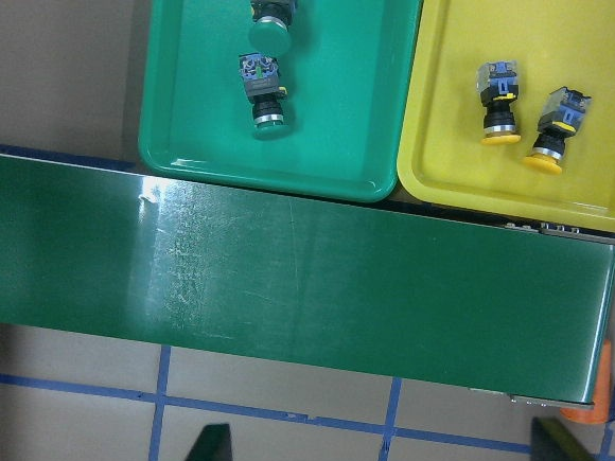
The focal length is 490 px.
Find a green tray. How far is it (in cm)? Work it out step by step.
Location: (345, 69)
Opposite edges: (146, 75), (404, 102)
Apparent size = sqrt((404 - 146)**2 + (102 - 75)**2) = 259 px
Real size ~ 24.8 cm
Distance from the camera = focal length * real size / apparent size = 490 * 24.8 / 259 = 46.9 cm
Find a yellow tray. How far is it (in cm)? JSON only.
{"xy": [611, 50], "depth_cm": 49.7}
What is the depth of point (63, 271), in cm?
44.3
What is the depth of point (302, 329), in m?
0.451
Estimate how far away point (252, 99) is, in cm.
47.6
